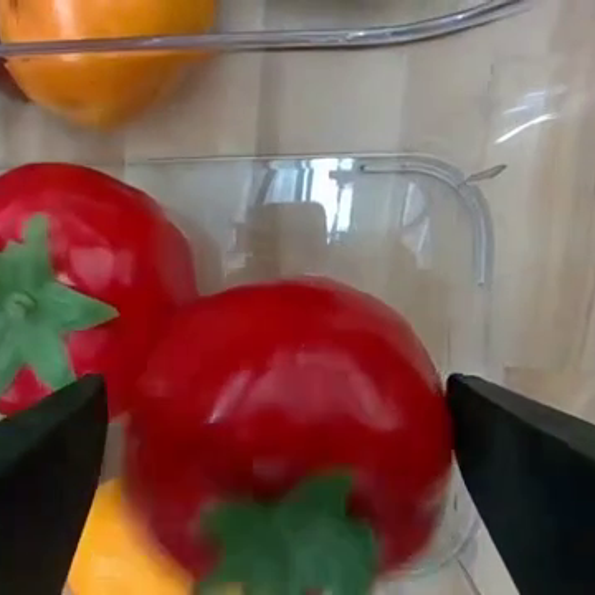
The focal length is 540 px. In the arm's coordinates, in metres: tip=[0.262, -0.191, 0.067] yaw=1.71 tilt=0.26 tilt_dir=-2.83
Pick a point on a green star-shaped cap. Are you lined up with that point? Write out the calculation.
Green star-shaped cap: pixel (43, 283)
Spot straight below the gripper: (280, 395)
Error right in the image ≈ -0.052 m
Error up in the image ≈ 0.022 m
Image right, in the arm's axes = (cos(yaw), sin(yaw)) = (cos(1.71), sin(1.71)) = (-0.139, 0.990)
Image up, in the arm's axes = (-sin(yaw), cos(yaw)) = (-0.990, -0.139)
Move = error right × image right + error up × image up = -0.052 × (-0.139, 0.990) + 0.022 × (-0.990, -0.139) = (-0.015, -0.055) m
Target = tip + move = (0.262, -0.191) + (-0.015, -0.055) = (0.247, -0.246) m
Length of the move = √((-0.015)² + (-0.055)²) = 0.057 m
Lined up (within 0.02 m)? 0.057 ≥ 0.02, so no
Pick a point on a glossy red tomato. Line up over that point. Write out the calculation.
Glossy red tomato: pixel (286, 420)
Spot straight below the gripper: (280, 395)
Error right in the image ≈ 0.001 m
Error up in the image ≈ 0.000 m
Image right, in the arm's axes = (cos(yaw), sin(yaw)) = (cos(1.71), sin(1.71)) = (-0.139, 0.990)
Image up, in the arm's axes = (-sin(yaw), cos(yaw)) = (-0.990, -0.139)
Move = error right × image right + error up × image up = 0.001 × (-0.139, 0.990) + 0.000 × (-0.990, -0.139) = (0.000, 0.001) m
Target = tip + move = (0.262, -0.191) + (0.000, 0.001) = (0.262, -0.190) m
Length of the move = √(0.000² + 0.001²) = 0.001 m
Lined up before the move (within 0.02 m)? 0.001 < 0.02, so yes
